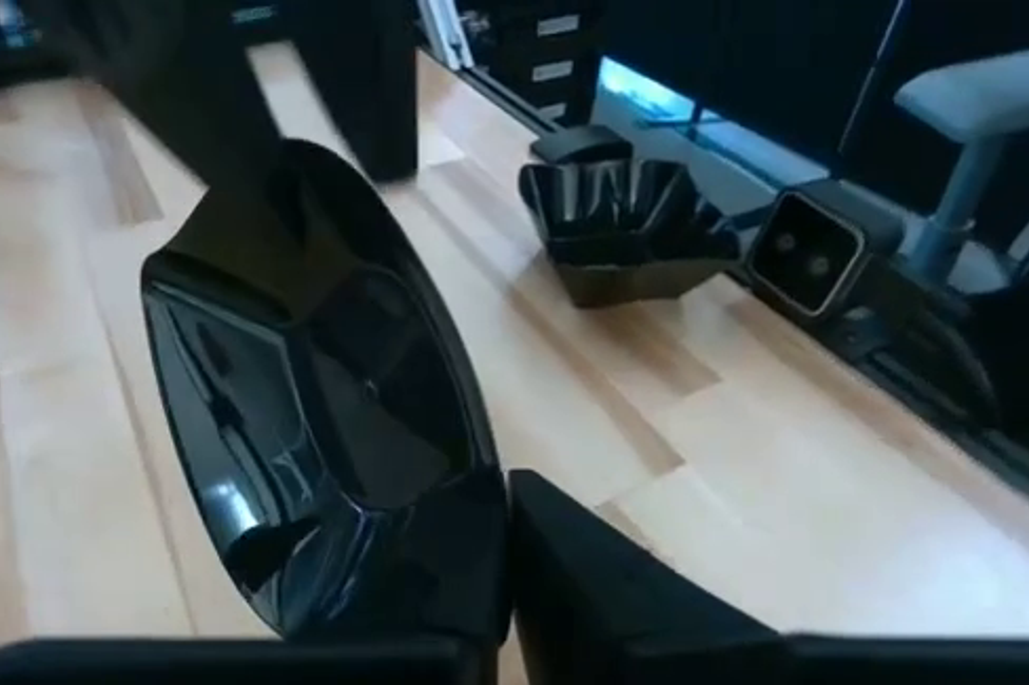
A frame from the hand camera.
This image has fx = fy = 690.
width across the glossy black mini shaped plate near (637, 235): 3.4 in
